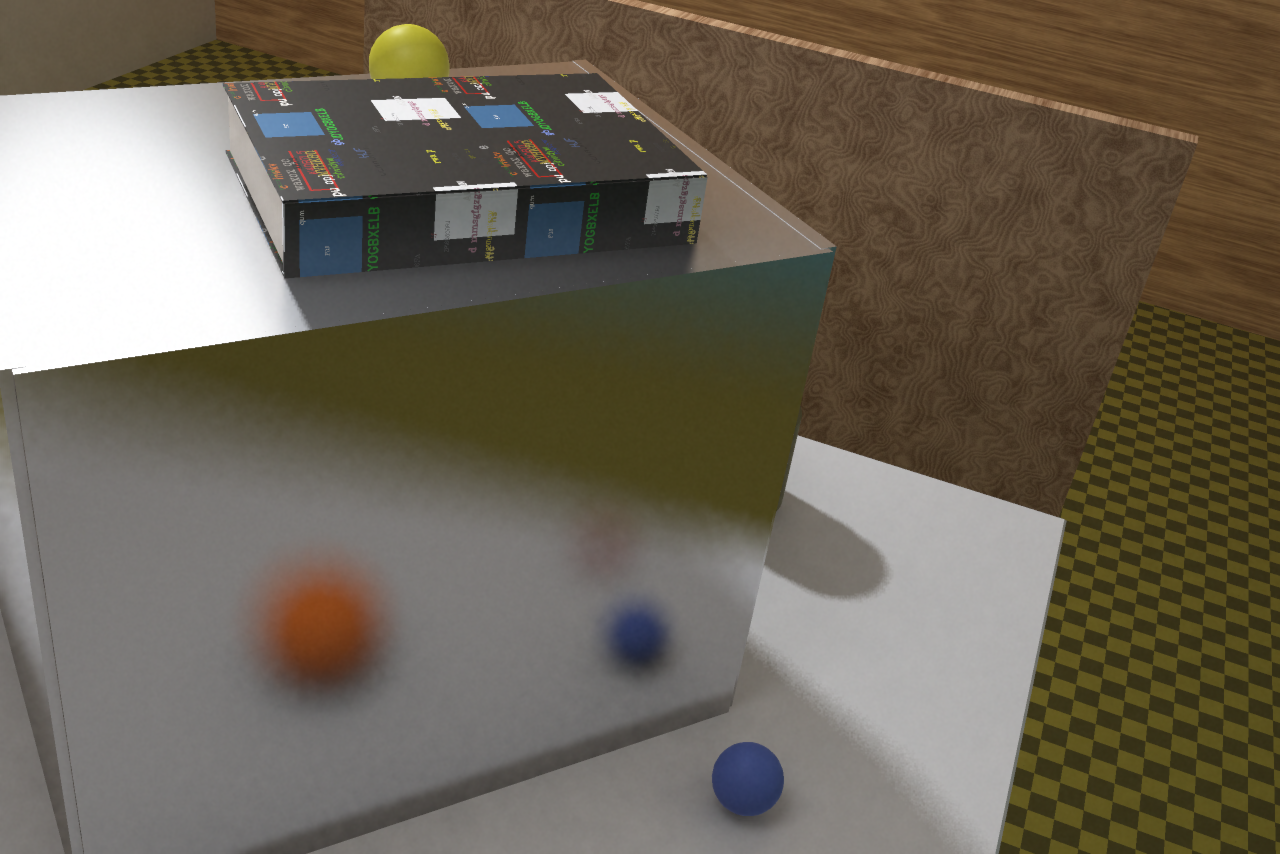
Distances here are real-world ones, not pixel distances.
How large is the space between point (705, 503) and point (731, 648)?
122mm

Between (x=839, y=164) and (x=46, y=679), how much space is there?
833mm

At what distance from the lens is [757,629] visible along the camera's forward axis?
34.91 inches

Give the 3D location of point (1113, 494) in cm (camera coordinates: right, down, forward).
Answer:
(95.8, 13.7, 275.2)

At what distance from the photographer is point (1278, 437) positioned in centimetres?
303.2

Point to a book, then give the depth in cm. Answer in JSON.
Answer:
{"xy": [455, 171], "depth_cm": 58.9}

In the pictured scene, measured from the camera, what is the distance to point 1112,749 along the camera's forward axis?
214.0 cm

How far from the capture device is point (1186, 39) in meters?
3.200

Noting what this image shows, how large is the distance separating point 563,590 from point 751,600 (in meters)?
0.133

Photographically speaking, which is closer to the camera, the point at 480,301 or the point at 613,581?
the point at 480,301

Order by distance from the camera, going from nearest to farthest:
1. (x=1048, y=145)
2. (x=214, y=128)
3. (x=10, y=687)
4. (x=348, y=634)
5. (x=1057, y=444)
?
(x=348, y=634)
(x=214, y=128)
(x=10, y=687)
(x=1048, y=145)
(x=1057, y=444)

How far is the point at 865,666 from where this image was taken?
0.870 m

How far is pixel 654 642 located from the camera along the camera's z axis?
747 millimetres

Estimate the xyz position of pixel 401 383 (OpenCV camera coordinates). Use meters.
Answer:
(-0.099, -0.018, 0.567)

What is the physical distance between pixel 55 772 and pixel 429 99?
14.08 inches

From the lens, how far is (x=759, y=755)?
740 mm

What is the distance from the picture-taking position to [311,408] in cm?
55.1
